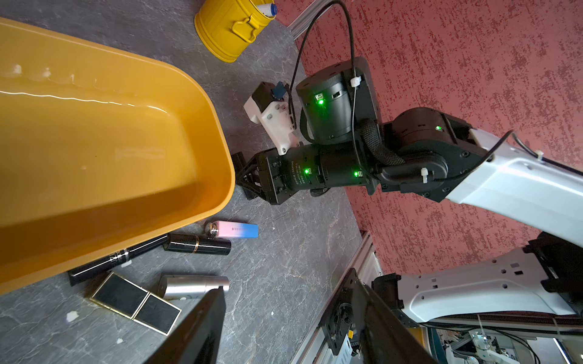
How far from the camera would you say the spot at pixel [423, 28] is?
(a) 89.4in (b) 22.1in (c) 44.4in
(b)
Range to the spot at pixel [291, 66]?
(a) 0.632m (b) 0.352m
(a)
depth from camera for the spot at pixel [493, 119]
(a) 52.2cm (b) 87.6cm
(a)
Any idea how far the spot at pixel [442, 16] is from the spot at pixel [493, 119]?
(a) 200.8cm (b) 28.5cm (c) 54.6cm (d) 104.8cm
(b)
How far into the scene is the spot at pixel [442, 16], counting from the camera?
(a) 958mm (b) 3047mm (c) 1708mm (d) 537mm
(d)
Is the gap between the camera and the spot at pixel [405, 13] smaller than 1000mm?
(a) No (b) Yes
(b)
